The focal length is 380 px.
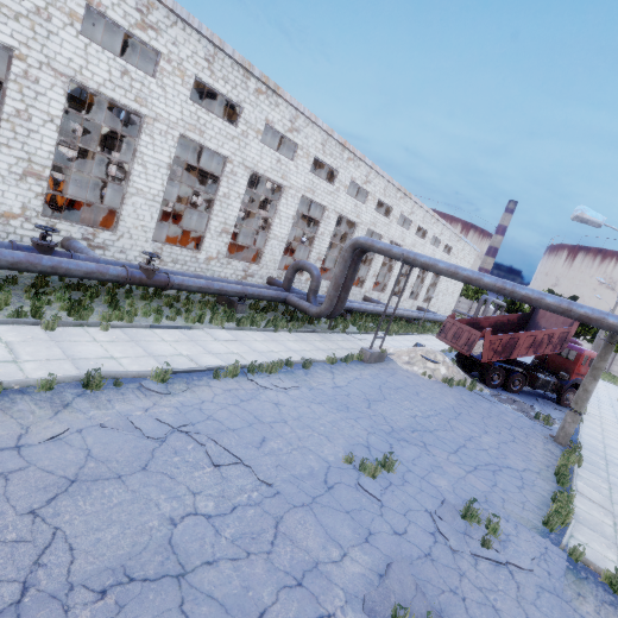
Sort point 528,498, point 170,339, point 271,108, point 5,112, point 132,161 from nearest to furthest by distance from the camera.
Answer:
point 528,498 → point 170,339 → point 5,112 → point 132,161 → point 271,108

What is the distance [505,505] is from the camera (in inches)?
352

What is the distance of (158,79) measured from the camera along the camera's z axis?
52.7 ft

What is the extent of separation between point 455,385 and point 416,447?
916cm

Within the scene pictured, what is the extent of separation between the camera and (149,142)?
54.8 feet

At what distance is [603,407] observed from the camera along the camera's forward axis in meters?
27.7

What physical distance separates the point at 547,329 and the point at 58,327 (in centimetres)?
2209

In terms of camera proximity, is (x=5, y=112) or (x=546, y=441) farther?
(x=546, y=441)

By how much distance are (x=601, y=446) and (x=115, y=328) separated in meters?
20.7

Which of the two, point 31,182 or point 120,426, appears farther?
point 31,182

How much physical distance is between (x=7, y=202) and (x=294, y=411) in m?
12.9

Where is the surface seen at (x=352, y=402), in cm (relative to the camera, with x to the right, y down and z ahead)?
(140, 297, 1206)

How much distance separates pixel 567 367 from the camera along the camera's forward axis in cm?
2231

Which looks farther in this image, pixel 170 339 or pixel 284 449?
pixel 170 339

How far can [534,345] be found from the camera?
2041cm

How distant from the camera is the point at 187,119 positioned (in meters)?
17.5

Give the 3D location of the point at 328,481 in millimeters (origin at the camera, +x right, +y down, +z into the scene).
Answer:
(402, 3447, 7542)

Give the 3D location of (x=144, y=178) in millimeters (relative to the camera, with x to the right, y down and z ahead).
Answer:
(-7267, -5769, 17113)

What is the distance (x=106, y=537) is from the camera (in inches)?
191

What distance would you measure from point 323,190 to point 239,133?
7.90 meters

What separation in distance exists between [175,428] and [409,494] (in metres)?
5.07

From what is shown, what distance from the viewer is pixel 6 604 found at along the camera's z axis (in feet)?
12.6

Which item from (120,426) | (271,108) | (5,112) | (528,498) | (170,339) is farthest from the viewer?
(271,108)
